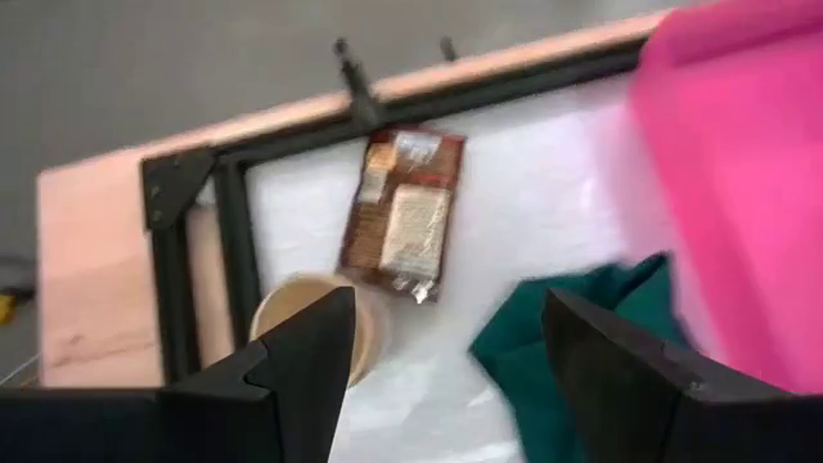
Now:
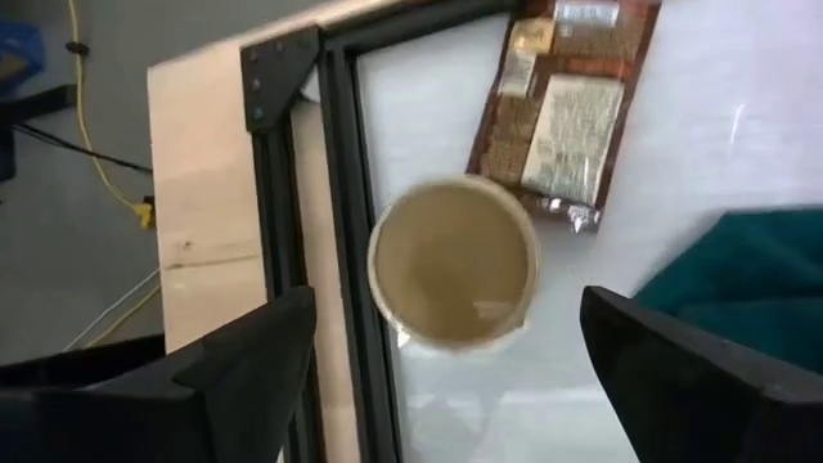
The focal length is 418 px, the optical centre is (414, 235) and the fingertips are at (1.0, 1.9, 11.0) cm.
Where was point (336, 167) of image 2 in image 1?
[228, 259]
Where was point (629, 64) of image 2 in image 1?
[450, 178]
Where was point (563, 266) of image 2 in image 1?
[414, 329]
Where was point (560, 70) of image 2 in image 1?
[403, 182]
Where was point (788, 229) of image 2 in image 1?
[568, 286]
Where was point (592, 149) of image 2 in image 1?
[429, 239]
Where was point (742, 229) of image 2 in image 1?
[533, 290]
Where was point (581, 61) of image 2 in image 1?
[418, 175]
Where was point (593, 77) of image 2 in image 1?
[427, 187]
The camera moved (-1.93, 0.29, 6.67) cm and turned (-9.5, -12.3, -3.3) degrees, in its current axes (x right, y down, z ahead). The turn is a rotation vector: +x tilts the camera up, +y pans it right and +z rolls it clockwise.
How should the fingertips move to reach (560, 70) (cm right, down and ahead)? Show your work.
Same point in image 1: (403, 182)
Lens distortion: small
With the camera's turn undone = (403, 182) rotated by (9.5, 12.3, 3.3) degrees = (500, 110)
Parallax in x = 500 - 560 = -60 px
Pixels from centre = 500 - 414 = 86 px
Depth = (focal length * move right - pixels from centre * move ahead) / parallax = (418 * (-1.93) - 86 * 6.67) / (-60) = (-806.74 - 573.62) / (-60) = -1380.36 / (-60) = 23.0 cm
Right of the camera = (x - centre x) * depth / focal length = (560 - 414) * 23.0 / 418 = 8.0 cm
Down from the camera = (y - centre y) * depth / focal length = (70 - 235) * 23.0 / 418 = -9.1 cm
Offset = (right, down, depth) - fingertips = (8.0, -9.1, 23.0) - (1.0, 1.9, 11.0) = (7.0, -11.0, 12.0) cm
Between the fingers? no
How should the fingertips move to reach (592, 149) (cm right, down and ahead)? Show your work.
Same point in image 1: (429, 239)
Lens distortion: small
With the camera's turn undone = (429, 239) rotated by (9.5, 12.3, 3.3) degrees = (524, 172)
Parallax in x = 524 - 592 = -68 px
Pixels from centre = 524 - 414 = 110 px
Depth = (focal length * move right - pixels from centre * move ahead) / parallax = (418 * (-1.93) - 110 * 6.67) / (-68) = (-806.74 - 733.7) / (-68) = -1540.44 / (-68) = 22.7 cm
Right of the camera = (x - centre x) * depth / focal length = (592 - 414) * 22.7 / 418 = 9.7 cm
Down from the camera = (y - centre y) * depth / focal length = (149 - 235) * 22.7 / 418 = -4.7 cm
Offset = (right, down, depth) - fingertips = (9.7, -4.7, 22.7) - (1.0, 1.9, 11.0) = (8.7, -6.6, 11.7) cm
Between the fingers? no
